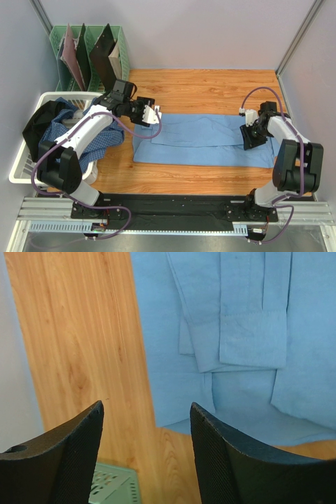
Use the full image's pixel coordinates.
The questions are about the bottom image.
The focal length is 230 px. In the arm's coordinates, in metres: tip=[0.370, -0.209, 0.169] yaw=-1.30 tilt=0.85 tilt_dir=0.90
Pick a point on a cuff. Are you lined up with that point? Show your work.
Cuff: pixel (252, 339)
Going straight down, the gripper lands at: (219, 372)
Offset right in the picture ≈ 0.033 m
Offset up in the picture ≈ 0.042 m
Picture right, in the arm's axes = (cos(yaw), sin(yaw)) = (cos(-1.30), sin(-1.30)) = (0.267, -0.964)
Picture up, in the arm's axes = (-sin(yaw), cos(yaw)) = (0.964, 0.267)
Move = offset right × picture right + offset up × picture up = 0.033 × (0.267, -0.964) + 0.042 × (0.964, 0.267) = (0.049, -0.021) m
Goal = tip + move = (0.370, -0.209) + (0.049, -0.021) = (0.419, -0.230) m
Length of the move = √(0.049² + (-0.021)²) = 0.053 m
Lined up (within 0.02 m)? 0.053 ≥ 0.02, so no
